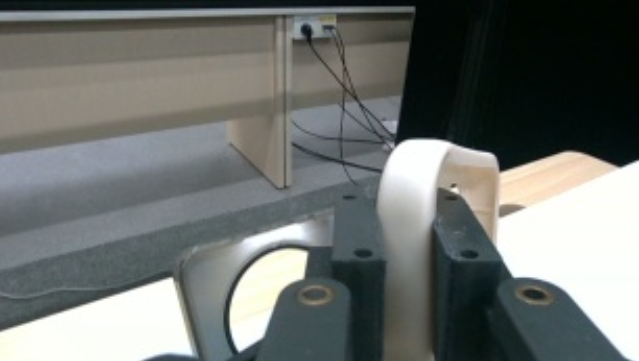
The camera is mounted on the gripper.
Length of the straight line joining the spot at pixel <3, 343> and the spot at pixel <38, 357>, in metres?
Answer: approx. 0.034 m
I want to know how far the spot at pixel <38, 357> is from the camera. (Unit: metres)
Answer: approx. 0.325 m
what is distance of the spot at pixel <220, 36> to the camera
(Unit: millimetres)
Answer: approx. 1487 mm
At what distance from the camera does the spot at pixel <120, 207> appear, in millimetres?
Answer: approx. 1732 mm
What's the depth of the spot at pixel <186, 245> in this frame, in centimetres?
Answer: approx. 152.7 cm
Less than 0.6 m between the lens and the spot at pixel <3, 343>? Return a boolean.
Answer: true
